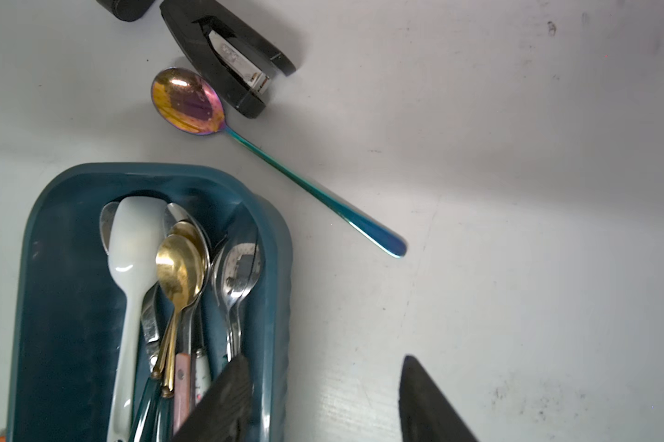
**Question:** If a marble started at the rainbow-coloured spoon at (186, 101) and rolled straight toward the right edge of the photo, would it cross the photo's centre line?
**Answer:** Yes.

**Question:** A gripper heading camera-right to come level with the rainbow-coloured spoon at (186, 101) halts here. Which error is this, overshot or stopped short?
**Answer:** Overshot.

